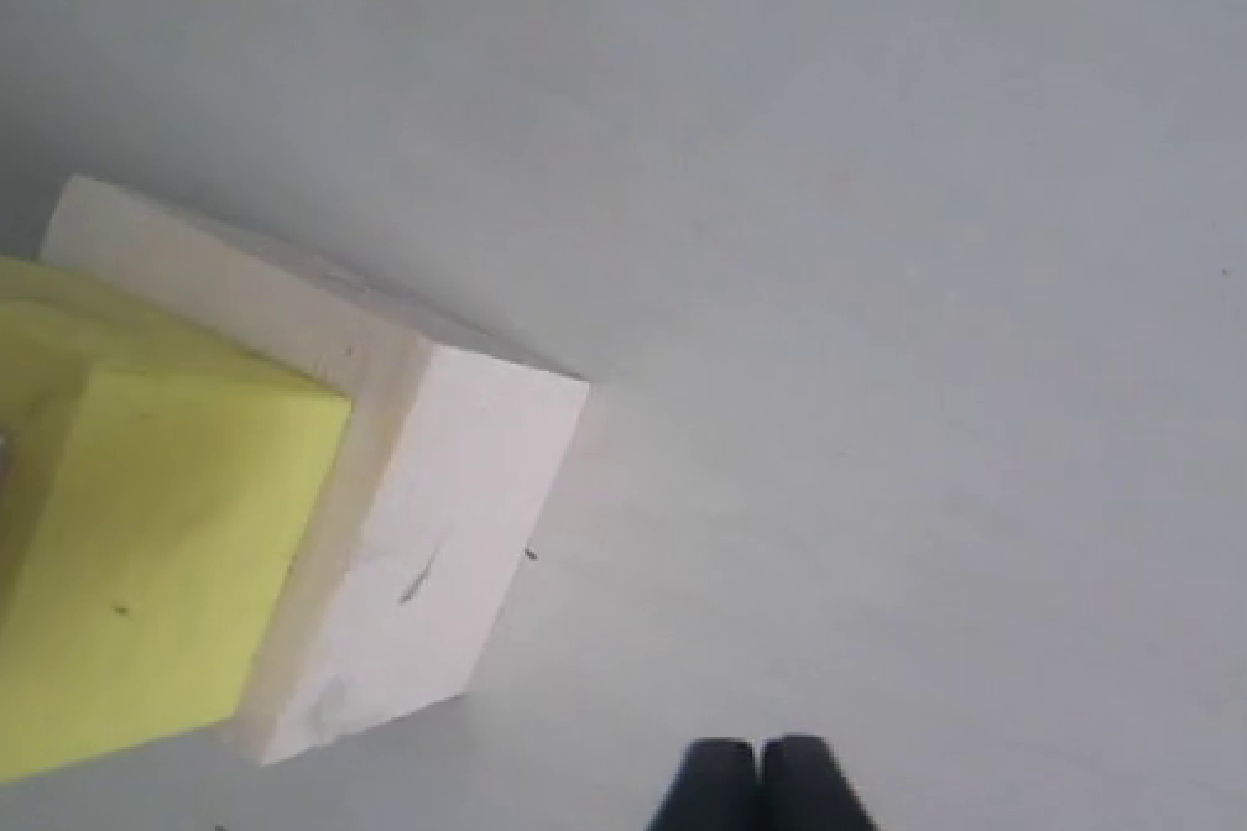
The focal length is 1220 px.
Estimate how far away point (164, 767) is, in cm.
31.4
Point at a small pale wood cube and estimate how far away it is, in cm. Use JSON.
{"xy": [458, 434], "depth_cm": 23.0}
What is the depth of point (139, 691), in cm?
18.7
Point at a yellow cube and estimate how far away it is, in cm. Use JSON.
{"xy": [171, 453], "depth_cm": 17.1}
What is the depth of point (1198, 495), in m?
0.257
